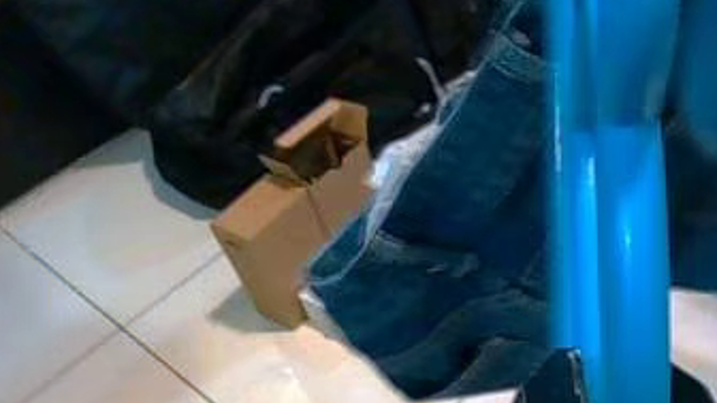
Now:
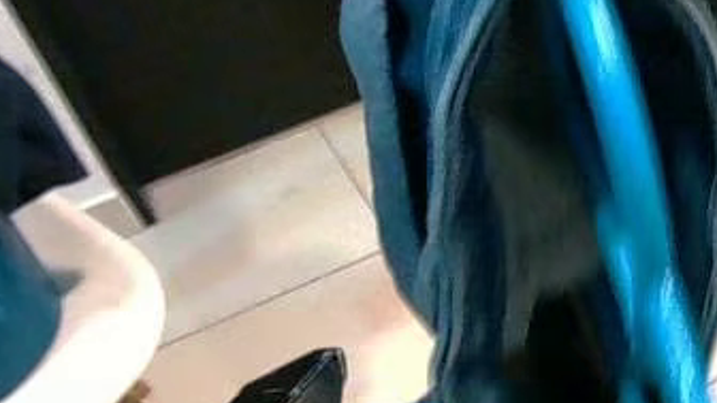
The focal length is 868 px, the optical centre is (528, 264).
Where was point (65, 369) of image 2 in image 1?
out of view
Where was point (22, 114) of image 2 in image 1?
out of view
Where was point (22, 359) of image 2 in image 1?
out of view
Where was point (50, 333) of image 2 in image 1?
out of view
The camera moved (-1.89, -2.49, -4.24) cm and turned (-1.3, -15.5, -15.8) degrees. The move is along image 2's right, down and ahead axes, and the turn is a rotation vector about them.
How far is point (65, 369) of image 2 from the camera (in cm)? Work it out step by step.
Same point in image 1: out of view, so can't triangulate
Estimated depth ≈ 88.2 cm
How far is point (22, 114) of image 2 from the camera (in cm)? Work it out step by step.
Same point in image 1: out of view, so can't triangulate
Estimated depth ≈ 82.9 cm
